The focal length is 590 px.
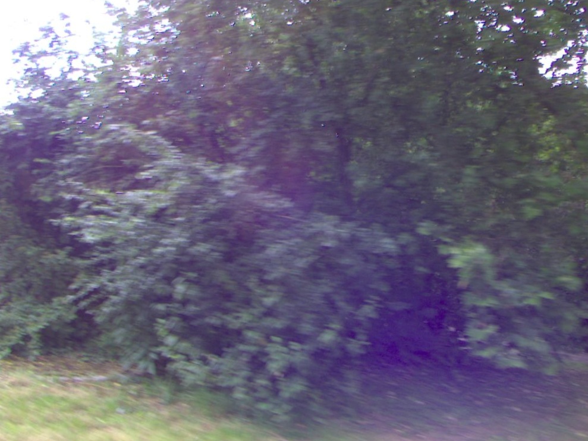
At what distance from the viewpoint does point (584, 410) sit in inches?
265

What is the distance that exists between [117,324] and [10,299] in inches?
68.9

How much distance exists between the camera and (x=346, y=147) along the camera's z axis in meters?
7.99

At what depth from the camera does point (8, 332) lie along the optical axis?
22.7 ft

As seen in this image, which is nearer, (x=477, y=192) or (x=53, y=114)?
(x=477, y=192)

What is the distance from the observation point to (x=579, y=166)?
7098mm

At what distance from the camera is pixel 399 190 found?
24.3ft

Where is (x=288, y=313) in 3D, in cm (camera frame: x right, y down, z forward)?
(-5, 81, 526)

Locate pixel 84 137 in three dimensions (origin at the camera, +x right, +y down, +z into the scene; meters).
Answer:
(-2.15, -0.80, 6.23)

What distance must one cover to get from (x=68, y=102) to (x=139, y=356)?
309 cm

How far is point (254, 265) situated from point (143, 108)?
117 inches

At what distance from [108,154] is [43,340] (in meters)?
2.22

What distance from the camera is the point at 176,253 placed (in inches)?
201

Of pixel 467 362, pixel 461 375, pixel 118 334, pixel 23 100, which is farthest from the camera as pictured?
pixel 467 362

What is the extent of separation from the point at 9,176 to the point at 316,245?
3974 millimetres

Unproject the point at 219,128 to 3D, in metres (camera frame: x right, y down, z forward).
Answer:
(-0.90, -1.06, 7.26)

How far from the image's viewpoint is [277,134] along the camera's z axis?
7505 mm

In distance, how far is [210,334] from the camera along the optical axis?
6.21m

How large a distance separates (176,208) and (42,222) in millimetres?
3950

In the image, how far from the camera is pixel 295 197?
7802 mm

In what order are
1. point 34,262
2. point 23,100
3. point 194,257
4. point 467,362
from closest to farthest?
point 194,257
point 34,262
point 23,100
point 467,362

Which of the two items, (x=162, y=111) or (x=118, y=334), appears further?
(x=162, y=111)

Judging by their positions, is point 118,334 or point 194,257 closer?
point 194,257
